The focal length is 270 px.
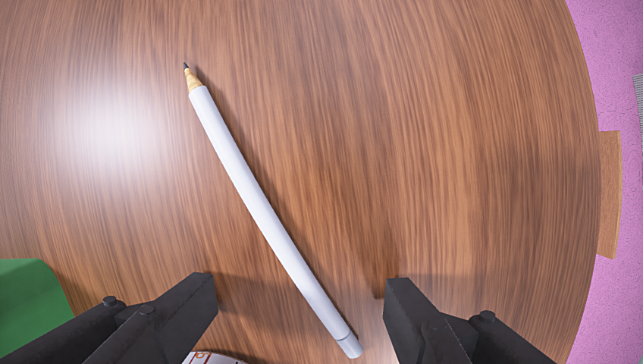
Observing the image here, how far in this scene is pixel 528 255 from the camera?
97 millimetres

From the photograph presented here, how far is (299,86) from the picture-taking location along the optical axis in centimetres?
9.0

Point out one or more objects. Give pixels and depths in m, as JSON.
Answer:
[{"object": "pen", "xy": [268, 216], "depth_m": 0.087}]

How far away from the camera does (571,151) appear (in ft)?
0.30

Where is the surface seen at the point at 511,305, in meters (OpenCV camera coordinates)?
(0.094, 0.061, 0.099)

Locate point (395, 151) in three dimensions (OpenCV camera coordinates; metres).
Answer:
(0.026, -0.011, 0.092)

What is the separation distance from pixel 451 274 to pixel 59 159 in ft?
0.65

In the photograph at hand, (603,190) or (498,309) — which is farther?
(603,190)

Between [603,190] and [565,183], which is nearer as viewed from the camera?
[565,183]

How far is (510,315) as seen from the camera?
9.9 centimetres

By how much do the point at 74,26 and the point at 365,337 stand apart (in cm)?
22.0

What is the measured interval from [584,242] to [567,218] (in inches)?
1.10

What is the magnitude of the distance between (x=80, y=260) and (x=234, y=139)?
112 millimetres

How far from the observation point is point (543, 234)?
0.314 ft

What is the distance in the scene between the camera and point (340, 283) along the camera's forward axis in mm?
97

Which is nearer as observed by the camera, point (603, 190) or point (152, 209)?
point (152, 209)

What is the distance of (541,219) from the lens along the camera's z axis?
9.5cm

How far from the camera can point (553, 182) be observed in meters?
0.09
